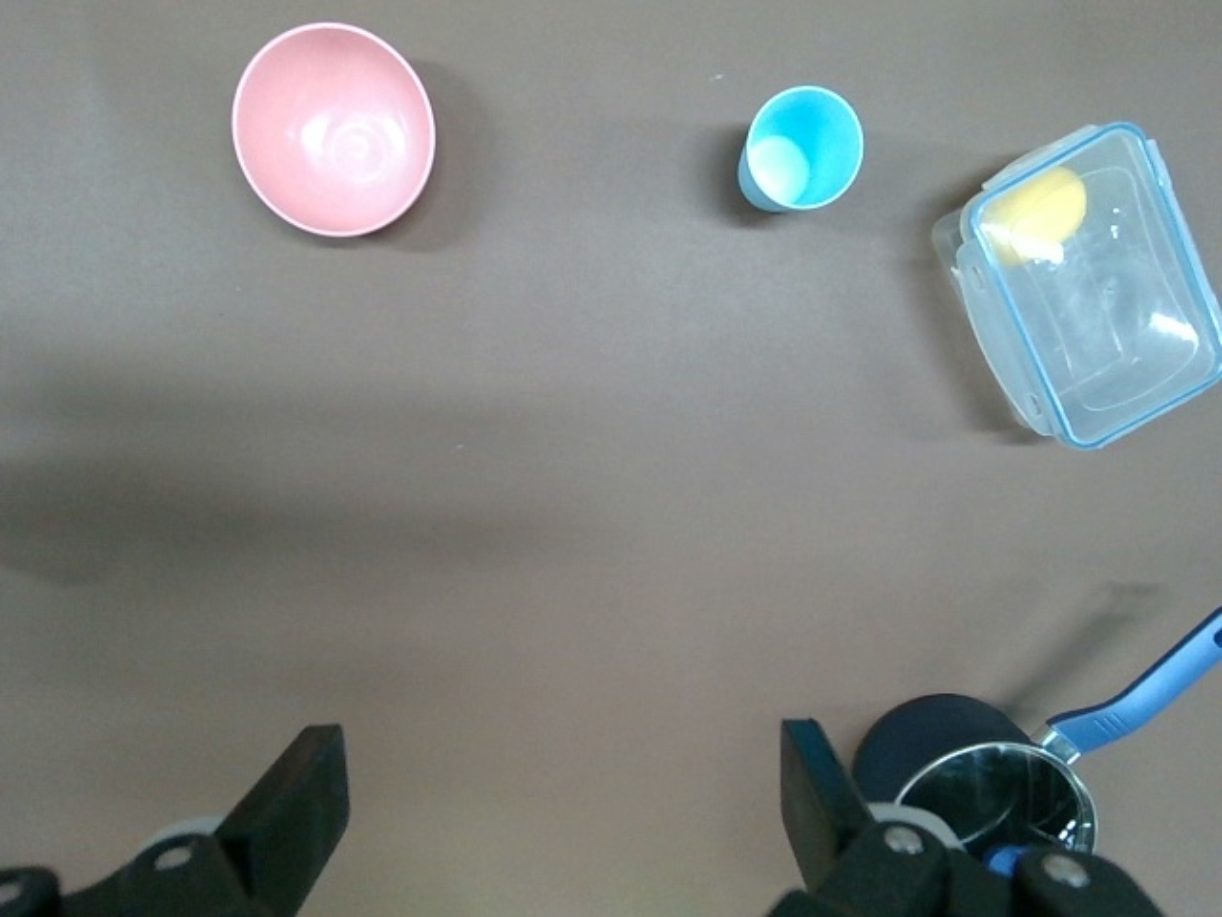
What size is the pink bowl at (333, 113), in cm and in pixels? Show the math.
Actual size ≈ 13.4 cm
Opposite edges: (263, 200), (403, 59)
Apparent size = √((403 − 263)² + (200 − 59)²) = 199 px
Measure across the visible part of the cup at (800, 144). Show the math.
Actual size ≈ 8.3 cm
Opposite edges: (800, 86), (800, 209)
Apparent size = 209 − 86 = 123 px
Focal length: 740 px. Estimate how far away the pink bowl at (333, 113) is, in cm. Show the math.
Depth = focal length × actual size ÷ apparent size = 740 × 13.4 ÷ 199 = 49.8 cm
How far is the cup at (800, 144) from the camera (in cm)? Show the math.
Depth = focal length × actual size ÷ apparent size = 740 × 8.3 ÷ 123 = 49.9 cm
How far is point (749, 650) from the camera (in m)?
0.626
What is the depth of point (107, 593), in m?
0.596
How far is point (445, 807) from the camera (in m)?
0.645
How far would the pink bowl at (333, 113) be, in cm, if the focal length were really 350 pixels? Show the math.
Depth = focal length × actual size ÷ apparent size = 350 × 13.4 ÷ 199 = 23.6 cm
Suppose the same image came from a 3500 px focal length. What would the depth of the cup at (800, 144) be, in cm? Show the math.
Depth = focal length × actual size ÷ apparent size = 3500 × 8.3 ÷ 123 = 236.2 cm
